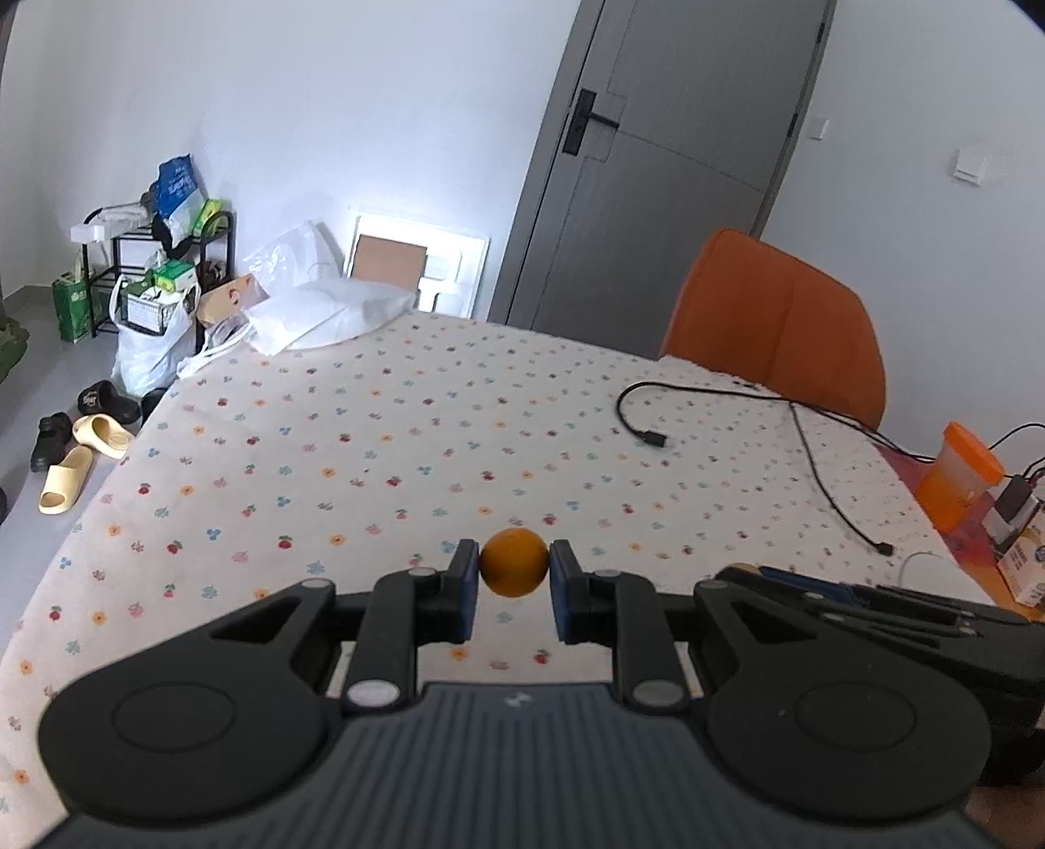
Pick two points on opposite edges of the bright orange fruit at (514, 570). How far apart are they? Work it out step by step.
Physical span ≈ 2.0 cm
Endpoints: (514, 528), (514, 597)
Span in the image = 597 - 528 = 69 px
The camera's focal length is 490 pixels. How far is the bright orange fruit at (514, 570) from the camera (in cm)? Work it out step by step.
Depth = focal length * physical span / span in the image = 490 * 2.0 / 69 = 14.2 cm
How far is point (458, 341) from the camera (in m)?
0.426
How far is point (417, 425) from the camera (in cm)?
31.3
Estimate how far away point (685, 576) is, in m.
0.265
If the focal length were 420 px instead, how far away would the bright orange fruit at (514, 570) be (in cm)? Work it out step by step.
Depth = focal length * physical span / span in the image = 420 * 2.0 / 69 = 12.2 cm
